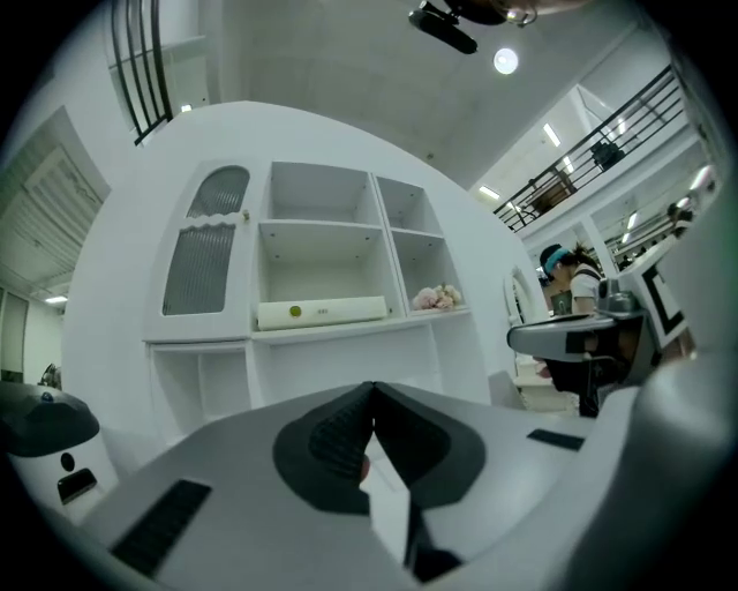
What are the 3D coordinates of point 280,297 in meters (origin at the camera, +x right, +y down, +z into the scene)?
(-0.330, 0.007, 0.604)

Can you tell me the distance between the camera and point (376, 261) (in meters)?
0.617

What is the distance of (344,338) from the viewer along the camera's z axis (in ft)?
2.141

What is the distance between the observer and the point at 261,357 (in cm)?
38.8

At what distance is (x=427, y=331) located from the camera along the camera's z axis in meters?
0.796

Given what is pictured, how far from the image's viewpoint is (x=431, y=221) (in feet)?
2.376

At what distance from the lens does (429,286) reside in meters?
0.769

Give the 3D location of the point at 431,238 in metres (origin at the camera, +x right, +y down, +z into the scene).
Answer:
(0.250, -0.230, 0.663)

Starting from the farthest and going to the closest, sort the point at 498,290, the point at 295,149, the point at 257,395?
the point at 498,290, the point at 295,149, the point at 257,395

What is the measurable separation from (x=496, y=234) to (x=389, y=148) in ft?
4.215

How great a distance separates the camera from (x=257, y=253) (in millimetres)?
426

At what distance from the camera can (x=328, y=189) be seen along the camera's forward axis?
69.8cm

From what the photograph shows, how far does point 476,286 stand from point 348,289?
0.823 m

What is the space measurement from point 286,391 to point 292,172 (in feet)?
2.697

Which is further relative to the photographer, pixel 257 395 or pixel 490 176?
pixel 490 176

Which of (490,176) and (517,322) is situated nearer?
(517,322)

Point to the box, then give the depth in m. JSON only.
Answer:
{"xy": [321, 311], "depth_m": 0.407}

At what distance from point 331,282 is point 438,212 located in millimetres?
955
